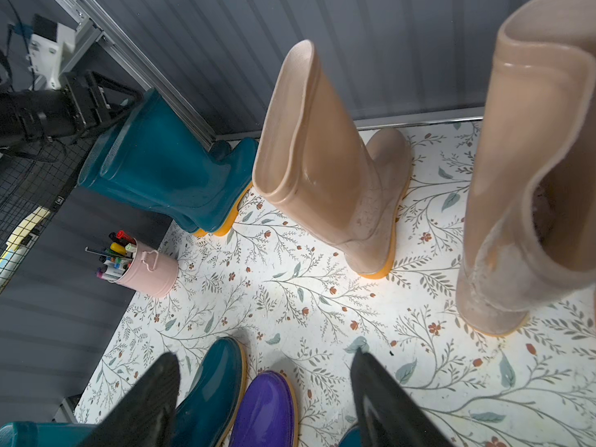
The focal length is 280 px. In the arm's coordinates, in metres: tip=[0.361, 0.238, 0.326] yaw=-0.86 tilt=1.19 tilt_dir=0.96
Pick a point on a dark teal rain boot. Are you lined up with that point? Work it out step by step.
Dark teal rain boot: pixel (205, 414)
Spot straight below the gripper: (414, 418)
Gap right in the picture ≈ -0.264 m
Gap up in the picture ≈ 0.007 m
Picture right, in the arm's axes = (cos(yaw), sin(yaw)) = (cos(-0.86), sin(-0.86)) = (0.652, -0.758)
Picture up, in the arm's axes = (-sin(yaw), cos(yaw)) = (0.758, 0.652)
Move = gap right · picture right + gap up · picture up = -0.264 · (0.652, -0.758) + 0.007 · (0.758, 0.652) = (-0.167, 0.205) m
Goal = tip + move = (0.361, 0.238) + (-0.167, 0.205) = (0.194, 0.443) m
Length of the move = √((-0.167)² + 0.205²) = 0.264 m
Lined up (within 0.02 m)? 0.264 ≥ 0.02, so no
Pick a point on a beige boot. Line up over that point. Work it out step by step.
Beige boot: pixel (334, 180)
Spot straight below the gripper: (414, 418)
Gap right in the picture ≈ 0.008 m, ignoring height (the point only appears left of the landing spot because of the viewpoint)
Gap up in the picture ≈ 0.162 m
Picture right, in the arm's axes = (cos(yaw), sin(yaw)) = (cos(-0.86), sin(-0.86)) = (0.652, -0.758)
Picture up, in the arm's axes = (-sin(yaw), cos(yaw)) = (0.758, 0.652)
Move = gap right · picture right + gap up · picture up = 0.008 · (0.652, -0.758) + 0.162 · (0.758, 0.652) = (0.128, 0.100) m
Goal = tip + move = (0.361, 0.238) + (0.128, 0.100) = (0.489, 0.338) m
Length of the move = √(0.128² + 0.100²) = 0.162 m
Lined up before the move (within 0.02 m)? 0.162 ≥ 0.02, so no
